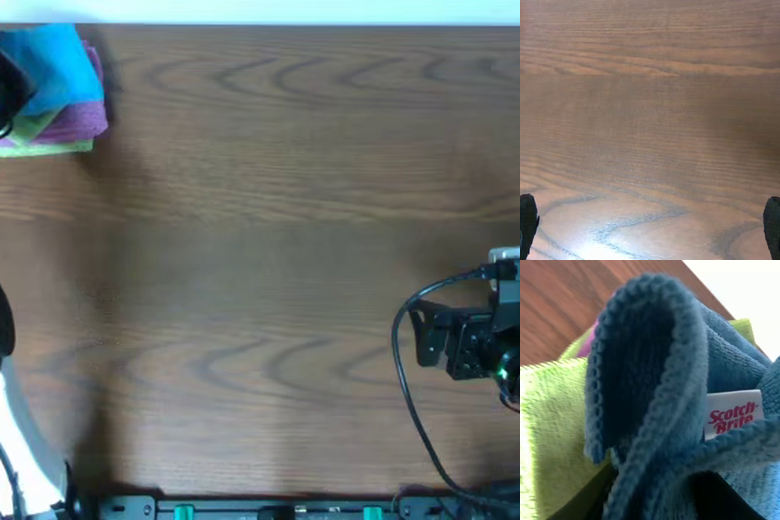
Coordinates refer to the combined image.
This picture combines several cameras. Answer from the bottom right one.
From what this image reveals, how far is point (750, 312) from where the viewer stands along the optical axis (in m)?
0.288

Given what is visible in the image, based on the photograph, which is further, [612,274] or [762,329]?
[762,329]

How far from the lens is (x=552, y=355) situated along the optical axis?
7.40 inches

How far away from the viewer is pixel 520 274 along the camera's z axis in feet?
0.614

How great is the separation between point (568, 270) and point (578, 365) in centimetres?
13.9

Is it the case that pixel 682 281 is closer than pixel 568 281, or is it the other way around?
pixel 568 281

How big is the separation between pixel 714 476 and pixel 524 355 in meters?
0.166

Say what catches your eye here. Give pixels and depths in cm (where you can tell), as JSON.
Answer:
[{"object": "sky-blue cloth", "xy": [654, 368]}, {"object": "lime-green folded cloth", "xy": [532, 426], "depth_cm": 9.4}, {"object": "white Scotch-Brite label", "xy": [734, 416]}]

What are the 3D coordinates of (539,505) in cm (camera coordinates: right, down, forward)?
(-4.4, 4.6, 9.3)

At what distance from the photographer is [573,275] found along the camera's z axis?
0.204 m

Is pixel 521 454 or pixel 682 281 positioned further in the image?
pixel 682 281

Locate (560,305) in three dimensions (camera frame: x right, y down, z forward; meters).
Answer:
(-0.074, -0.070, 0.196)

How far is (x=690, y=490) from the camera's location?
7.6cm

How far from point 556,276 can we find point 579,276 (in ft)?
0.063

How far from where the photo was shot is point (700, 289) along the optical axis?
0.259 meters

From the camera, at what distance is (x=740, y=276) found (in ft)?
0.869

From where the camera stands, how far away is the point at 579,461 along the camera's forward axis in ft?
0.327

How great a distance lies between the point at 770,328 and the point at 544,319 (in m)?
0.257
